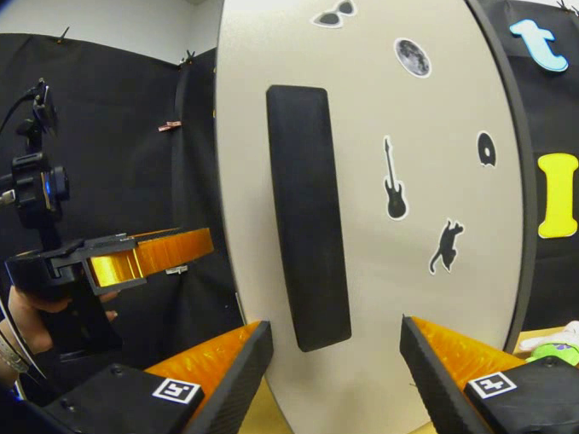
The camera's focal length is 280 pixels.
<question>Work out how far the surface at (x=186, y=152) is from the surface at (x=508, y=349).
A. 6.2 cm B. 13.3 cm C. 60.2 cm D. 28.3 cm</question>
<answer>C. 60.2 cm</answer>
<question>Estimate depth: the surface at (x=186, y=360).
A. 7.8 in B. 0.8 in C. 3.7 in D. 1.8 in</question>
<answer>C. 3.7 in</answer>
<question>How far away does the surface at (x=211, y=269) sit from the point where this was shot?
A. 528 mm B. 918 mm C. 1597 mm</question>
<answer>A. 528 mm</answer>
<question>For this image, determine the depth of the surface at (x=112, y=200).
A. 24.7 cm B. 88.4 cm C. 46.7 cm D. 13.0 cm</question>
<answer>C. 46.7 cm</answer>
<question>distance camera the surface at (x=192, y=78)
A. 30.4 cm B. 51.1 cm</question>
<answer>B. 51.1 cm</answer>
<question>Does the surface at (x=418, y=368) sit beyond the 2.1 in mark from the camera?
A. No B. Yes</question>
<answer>B. Yes</answer>
